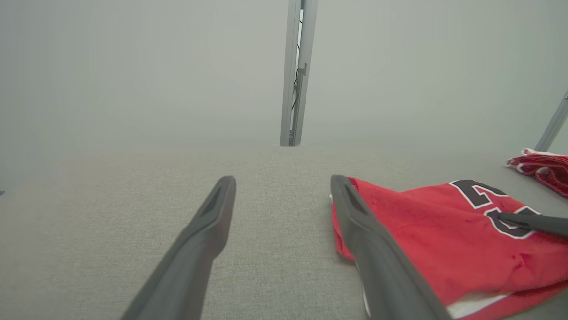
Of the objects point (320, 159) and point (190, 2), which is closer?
point (320, 159)

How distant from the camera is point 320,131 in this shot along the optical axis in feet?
2.615

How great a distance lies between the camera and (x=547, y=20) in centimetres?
68.3

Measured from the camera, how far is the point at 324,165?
40.7cm

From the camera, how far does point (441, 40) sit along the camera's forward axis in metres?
0.694

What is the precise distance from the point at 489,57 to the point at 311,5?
58.7 centimetres

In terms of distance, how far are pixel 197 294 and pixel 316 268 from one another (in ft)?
0.599

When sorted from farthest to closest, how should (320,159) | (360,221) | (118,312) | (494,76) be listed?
(494,76) → (320,159) → (118,312) → (360,221)

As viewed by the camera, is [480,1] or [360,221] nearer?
[360,221]

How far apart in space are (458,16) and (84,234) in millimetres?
961

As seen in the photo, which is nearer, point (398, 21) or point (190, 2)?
point (190, 2)

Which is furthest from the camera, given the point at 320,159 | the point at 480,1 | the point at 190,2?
the point at 480,1

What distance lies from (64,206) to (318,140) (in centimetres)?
66.4

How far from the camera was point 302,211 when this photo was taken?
0.293 meters

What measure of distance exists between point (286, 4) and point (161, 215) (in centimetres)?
59.1

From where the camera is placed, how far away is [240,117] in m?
0.732

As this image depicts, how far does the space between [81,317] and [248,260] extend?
0.439 feet

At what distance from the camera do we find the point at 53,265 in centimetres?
20.8

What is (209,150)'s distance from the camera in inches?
17.37

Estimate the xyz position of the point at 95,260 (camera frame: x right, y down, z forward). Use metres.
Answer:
(-0.176, 0.093, 0.216)

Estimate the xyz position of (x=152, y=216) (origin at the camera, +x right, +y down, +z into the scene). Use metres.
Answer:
(-0.150, 0.064, 0.273)

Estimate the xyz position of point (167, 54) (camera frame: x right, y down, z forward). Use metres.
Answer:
(-0.306, -0.279, 0.633)

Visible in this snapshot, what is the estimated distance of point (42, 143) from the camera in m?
0.698
